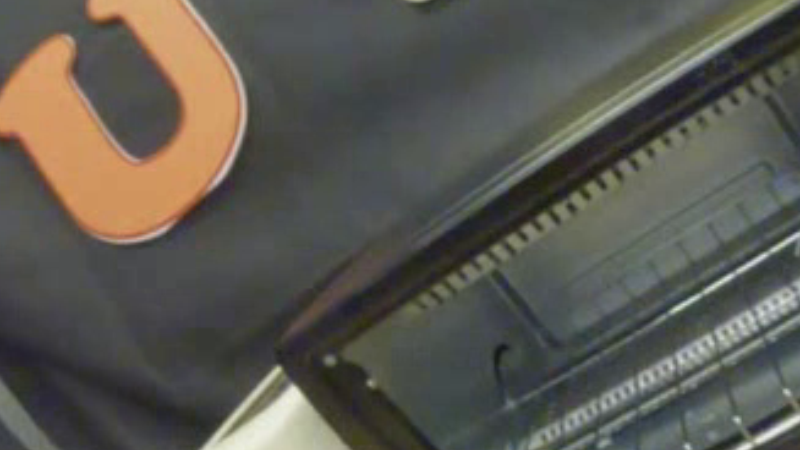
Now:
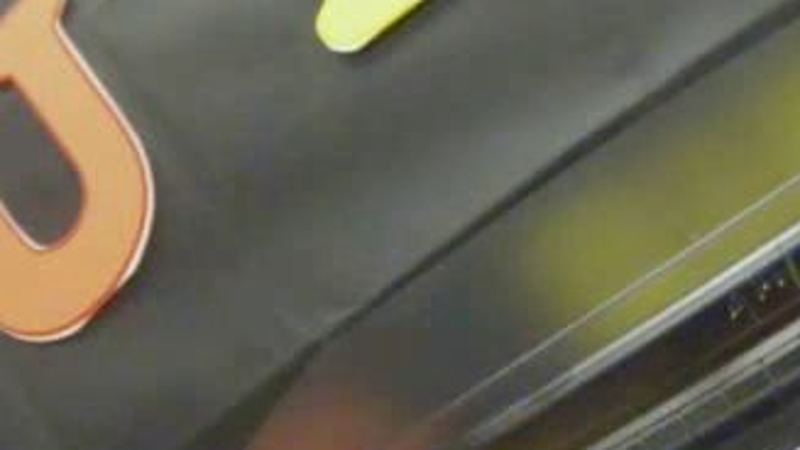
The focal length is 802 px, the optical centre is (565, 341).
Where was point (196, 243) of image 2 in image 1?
[280, 156]
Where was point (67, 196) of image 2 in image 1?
[166, 117]
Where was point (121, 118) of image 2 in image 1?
[221, 51]
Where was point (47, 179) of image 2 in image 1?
[149, 102]
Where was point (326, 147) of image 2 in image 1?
[396, 77]
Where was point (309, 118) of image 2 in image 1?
[383, 53]
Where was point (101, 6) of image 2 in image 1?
out of view
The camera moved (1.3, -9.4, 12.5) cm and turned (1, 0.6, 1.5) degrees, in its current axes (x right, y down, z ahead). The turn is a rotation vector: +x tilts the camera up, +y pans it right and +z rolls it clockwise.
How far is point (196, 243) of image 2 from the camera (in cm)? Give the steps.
Match in image 1: (280, 156)
Lens distortion: too large to triangulate
Depth by eye ≈ 59.0 cm
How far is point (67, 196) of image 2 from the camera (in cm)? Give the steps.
Match in image 1: (166, 117)
Lens distortion: too large to triangulate
Depth by eye ≈ 59.2 cm
